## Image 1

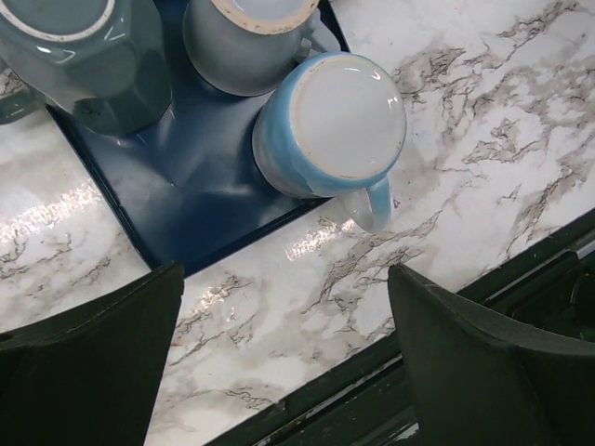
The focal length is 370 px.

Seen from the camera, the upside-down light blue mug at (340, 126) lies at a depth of 20.7 cm.
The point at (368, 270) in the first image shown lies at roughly 32.6 cm from the camera.
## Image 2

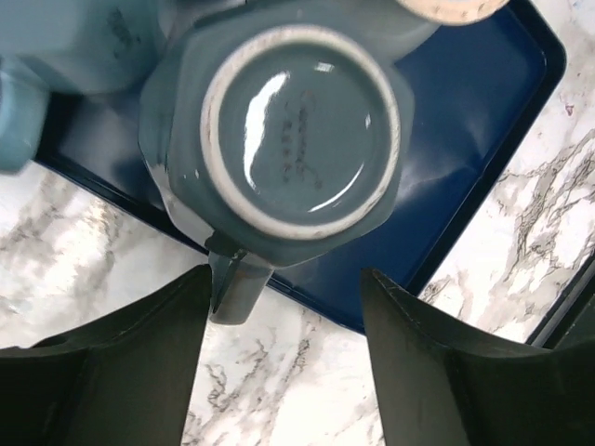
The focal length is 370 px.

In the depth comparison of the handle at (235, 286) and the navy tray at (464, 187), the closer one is the handle.
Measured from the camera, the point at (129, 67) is 13.1 cm away.
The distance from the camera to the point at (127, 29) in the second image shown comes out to 10.0 cm.
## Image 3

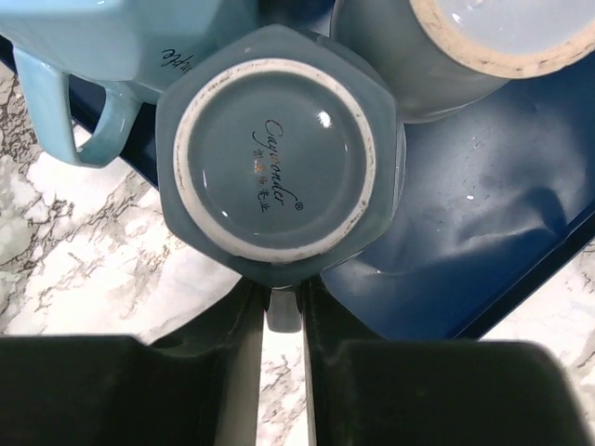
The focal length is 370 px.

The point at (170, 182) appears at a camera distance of 8.7 cm.
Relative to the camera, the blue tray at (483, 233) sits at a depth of 20.4 cm.
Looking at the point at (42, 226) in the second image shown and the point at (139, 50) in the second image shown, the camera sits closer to the point at (139, 50) in the second image shown.
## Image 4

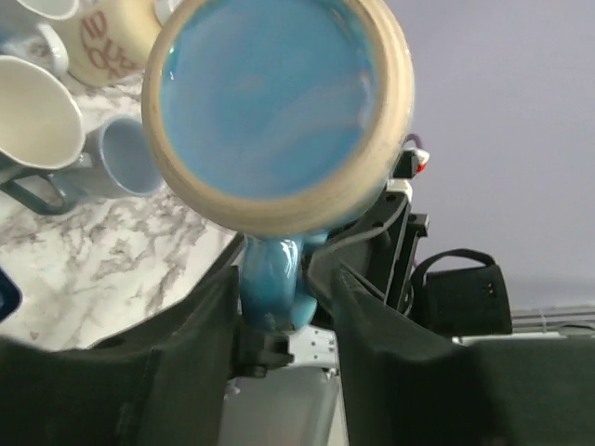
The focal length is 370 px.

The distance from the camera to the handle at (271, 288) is 13.0 cm.
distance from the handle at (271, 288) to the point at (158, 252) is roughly 42.8 cm
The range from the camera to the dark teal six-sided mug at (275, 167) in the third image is 8.6 cm.
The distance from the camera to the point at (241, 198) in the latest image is 9.5 cm.
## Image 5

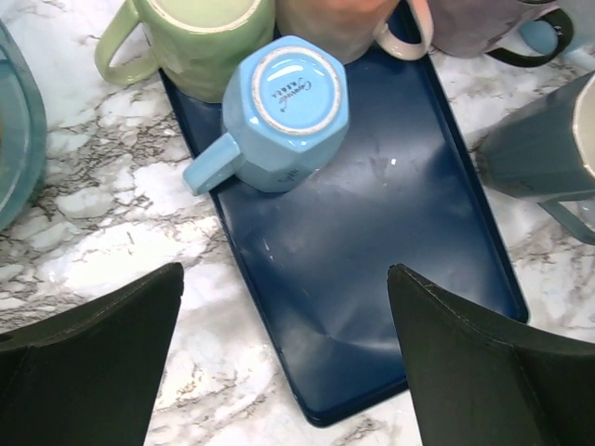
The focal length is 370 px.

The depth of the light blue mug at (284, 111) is 18.9 cm.
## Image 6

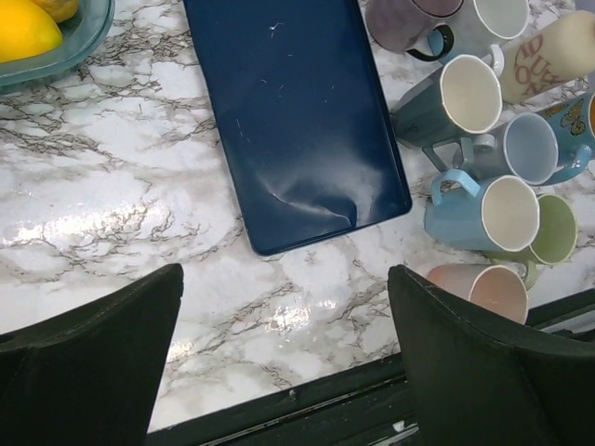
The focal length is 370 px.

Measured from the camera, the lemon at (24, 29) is 29.3 cm away.
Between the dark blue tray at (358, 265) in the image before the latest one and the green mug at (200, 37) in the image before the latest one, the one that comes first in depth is the green mug.
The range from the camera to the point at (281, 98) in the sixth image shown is 42.8 cm.
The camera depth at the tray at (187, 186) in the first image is 27.4 cm.
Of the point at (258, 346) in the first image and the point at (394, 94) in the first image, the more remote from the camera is the point at (258, 346) in the first image.
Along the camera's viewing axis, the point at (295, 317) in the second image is 22.4 cm out.
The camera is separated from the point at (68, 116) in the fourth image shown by 30.0 cm.
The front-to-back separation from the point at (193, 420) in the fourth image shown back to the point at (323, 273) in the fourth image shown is 9.2 cm.
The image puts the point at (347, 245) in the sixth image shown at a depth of 44.7 cm.
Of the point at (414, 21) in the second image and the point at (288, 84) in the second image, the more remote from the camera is the point at (414, 21) in the second image.
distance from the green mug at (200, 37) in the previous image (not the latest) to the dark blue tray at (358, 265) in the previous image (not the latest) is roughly 20.3 cm
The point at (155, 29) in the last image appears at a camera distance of 38.7 cm.
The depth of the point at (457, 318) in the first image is 8.7 cm.
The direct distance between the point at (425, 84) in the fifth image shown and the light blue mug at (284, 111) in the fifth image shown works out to 18.7 cm.
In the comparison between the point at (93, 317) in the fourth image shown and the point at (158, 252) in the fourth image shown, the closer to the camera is the point at (93, 317) in the fourth image shown.
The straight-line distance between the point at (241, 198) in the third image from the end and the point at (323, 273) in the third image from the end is 8.6 cm.
